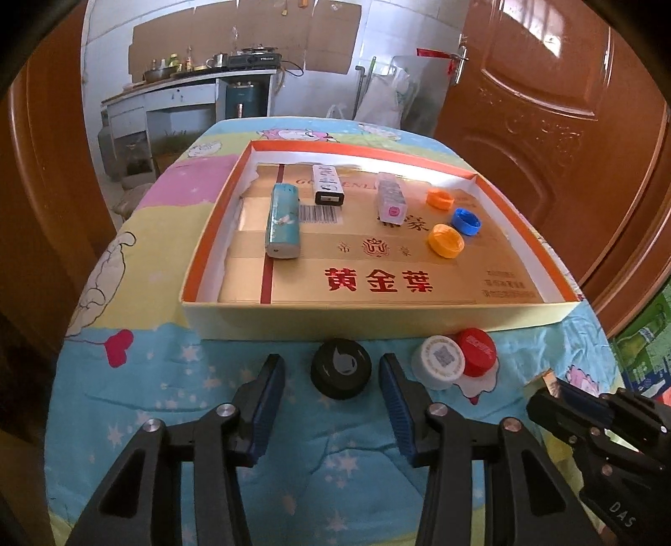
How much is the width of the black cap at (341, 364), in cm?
In reality, the black cap at (341, 364) is 2.9 cm wide.

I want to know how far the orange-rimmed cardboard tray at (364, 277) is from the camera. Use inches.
In camera coordinates, the orange-rimmed cardboard tray at (364, 277) has a depth of 6.8 in.

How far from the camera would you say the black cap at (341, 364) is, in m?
The depth of the black cap at (341, 364) is 0.121 m.

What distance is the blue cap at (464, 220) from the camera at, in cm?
Relative to the camera, the blue cap at (464, 220) sits at a depth of 23.3 cm.

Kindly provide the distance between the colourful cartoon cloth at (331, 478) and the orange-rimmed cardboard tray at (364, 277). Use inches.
The distance separating the colourful cartoon cloth at (331, 478) and the orange-rimmed cardboard tray at (364, 277) is roughly 4.9 in.

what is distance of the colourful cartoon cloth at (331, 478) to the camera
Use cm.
The colourful cartoon cloth at (331, 478) lies at roughly 9.5 cm from the camera.

